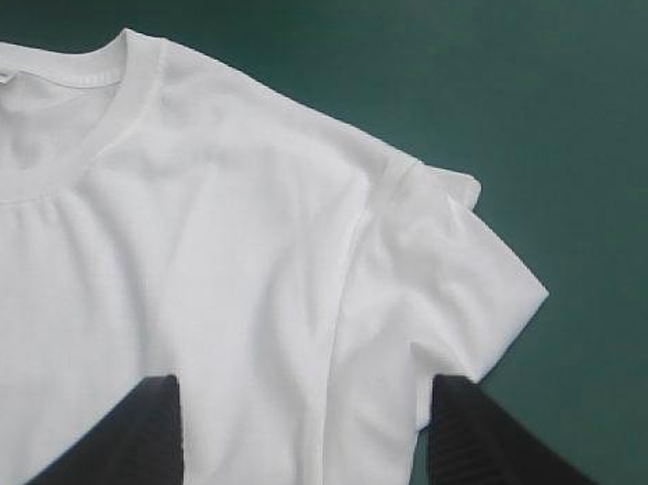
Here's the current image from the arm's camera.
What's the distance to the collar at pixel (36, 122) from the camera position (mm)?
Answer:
407
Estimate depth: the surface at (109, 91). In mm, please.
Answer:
416
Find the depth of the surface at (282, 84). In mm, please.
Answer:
424
